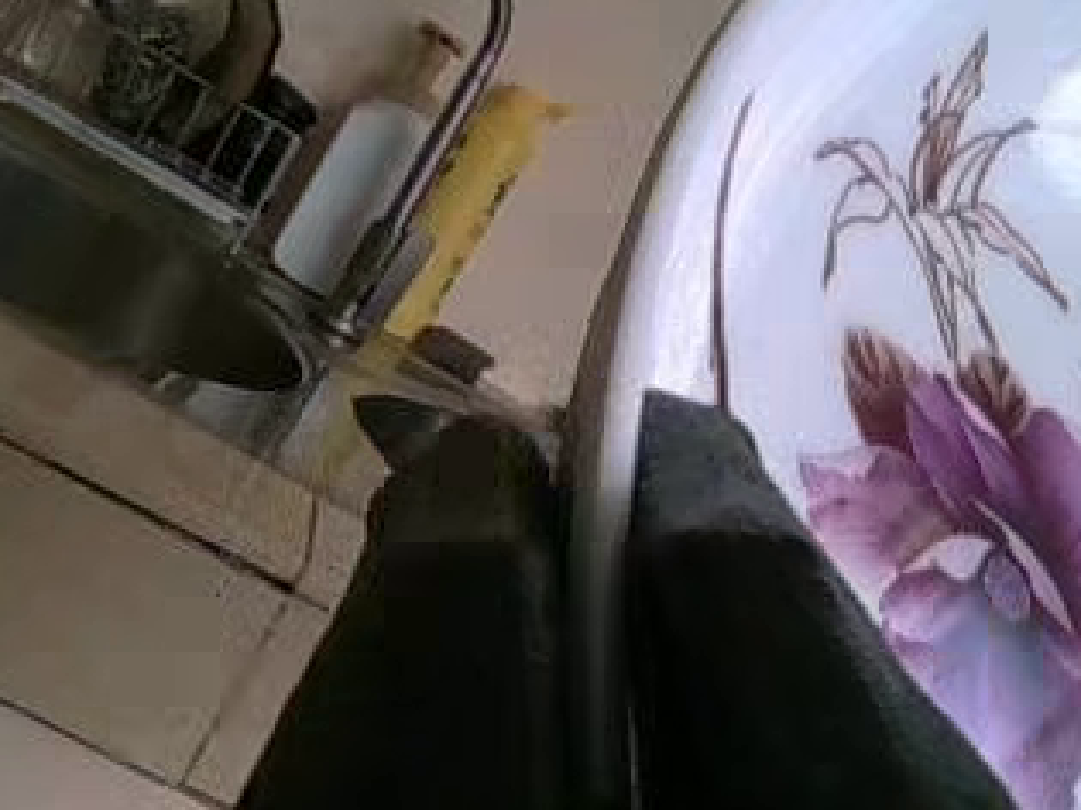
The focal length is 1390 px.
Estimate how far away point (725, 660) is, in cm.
6.6
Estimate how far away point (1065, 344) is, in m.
0.15
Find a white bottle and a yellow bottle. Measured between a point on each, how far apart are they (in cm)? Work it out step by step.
White bottle: at (382, 135), depth ≈ 89.2 cm
Yellow bottle: at (502, 135), depth ≈ 91.5 cm
Offset in the image plane ≈ 7.8 cm
Depth offset = 91.5 − 89.2 = 2.3 cm
Distance = √(offset in the image plane² + depth offset²) = √(7.8² + 2.3²) = 8.1 cm
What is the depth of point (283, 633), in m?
0.40
